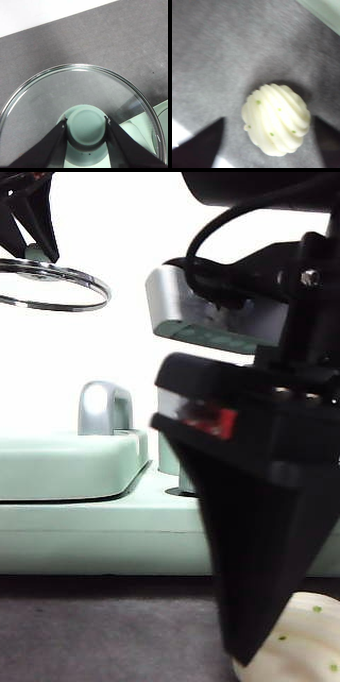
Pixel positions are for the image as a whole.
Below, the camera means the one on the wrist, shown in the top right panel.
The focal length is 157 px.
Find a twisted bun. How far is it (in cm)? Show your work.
Pixel: (275, 119)
Edges: (249, 94), (302, 143)
Size in pixels = sqrt((302 - 249)**2 + (143 - 94)**2) = 72 px
Actual size ~ 5.7 cm
Depth = focal length * actual size / size in pixels = 157 * 5.7 / 72 = 12.4 cm
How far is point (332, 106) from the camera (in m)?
0.140
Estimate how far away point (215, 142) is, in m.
0.100
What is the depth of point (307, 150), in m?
0.146
